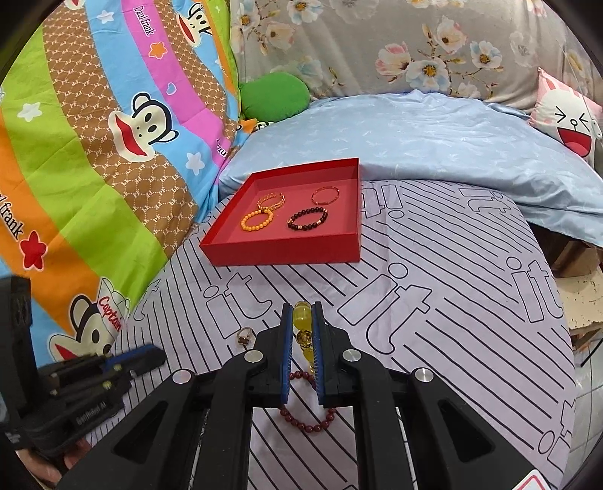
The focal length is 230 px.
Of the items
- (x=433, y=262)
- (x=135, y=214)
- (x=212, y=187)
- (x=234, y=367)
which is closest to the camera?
(x=234, y=367)

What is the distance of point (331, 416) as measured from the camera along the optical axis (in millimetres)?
175

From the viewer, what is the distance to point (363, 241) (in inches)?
12.85

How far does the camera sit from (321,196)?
44.1 cm

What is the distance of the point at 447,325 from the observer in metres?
0.203

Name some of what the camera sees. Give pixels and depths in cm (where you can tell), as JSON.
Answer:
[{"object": "striped sheet", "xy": [452, 302], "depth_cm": 22.0}, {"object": "yellow bead bracelet", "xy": [302, 320]}, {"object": "red tray", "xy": [286, 251], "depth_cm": 30.9}]

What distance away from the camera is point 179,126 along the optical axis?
503 millimetres

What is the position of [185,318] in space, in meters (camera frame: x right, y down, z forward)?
(-0.173, 0.095, 0.304)

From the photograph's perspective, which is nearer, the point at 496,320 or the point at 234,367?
the point at 234,367

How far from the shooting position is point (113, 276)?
345 mm

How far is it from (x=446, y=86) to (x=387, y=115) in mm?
511

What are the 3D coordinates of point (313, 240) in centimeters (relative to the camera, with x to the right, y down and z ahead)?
(1.3, -1.6, 28.6)

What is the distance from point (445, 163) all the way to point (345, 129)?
1.135 feet

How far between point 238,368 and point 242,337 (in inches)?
7.74

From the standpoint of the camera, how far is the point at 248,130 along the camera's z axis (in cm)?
82.7

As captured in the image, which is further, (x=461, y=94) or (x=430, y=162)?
(x=461, y=94)

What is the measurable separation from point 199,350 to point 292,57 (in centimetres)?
125.4

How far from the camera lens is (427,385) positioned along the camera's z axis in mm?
59
